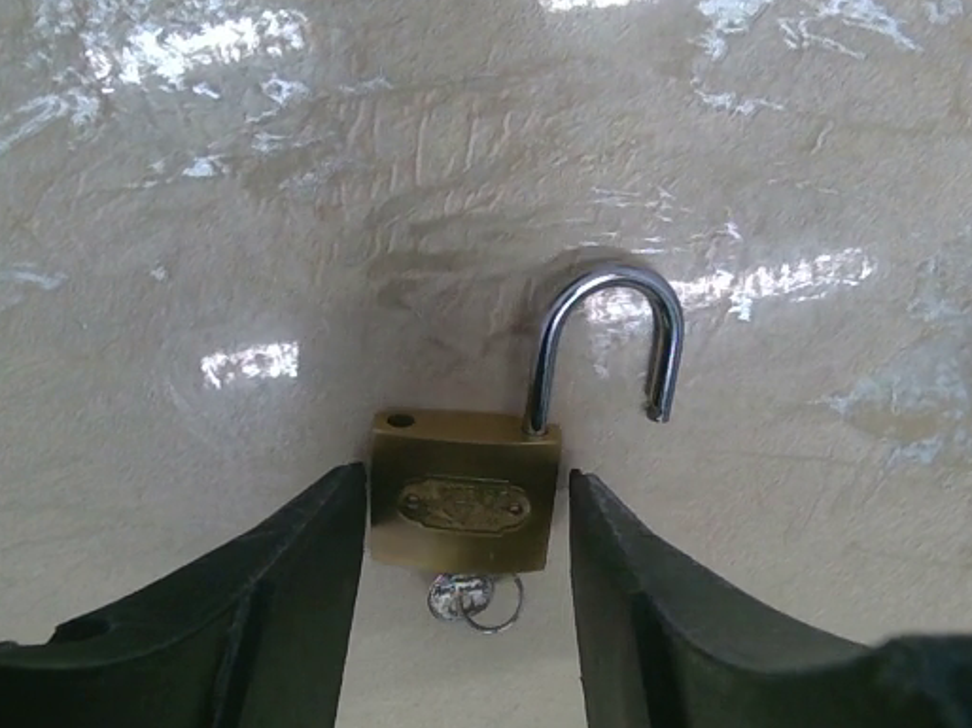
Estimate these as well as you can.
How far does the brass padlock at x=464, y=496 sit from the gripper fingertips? 6 mm, roughly.
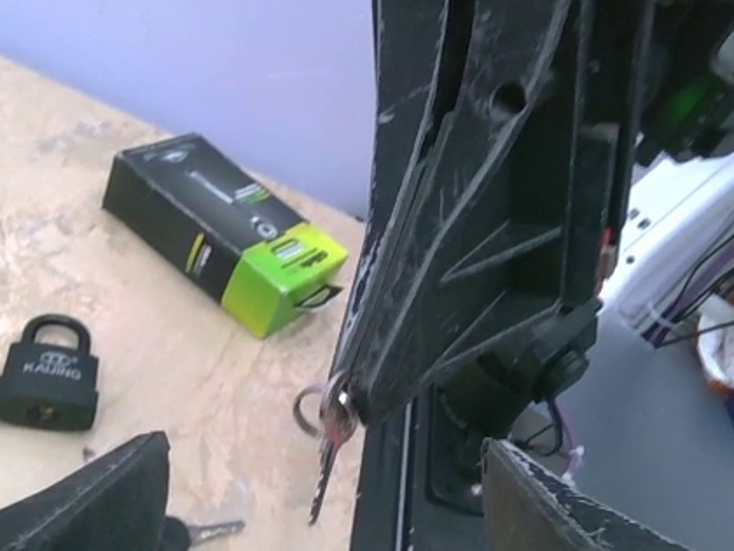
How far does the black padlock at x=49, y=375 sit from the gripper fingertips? 308 mm, roughly.
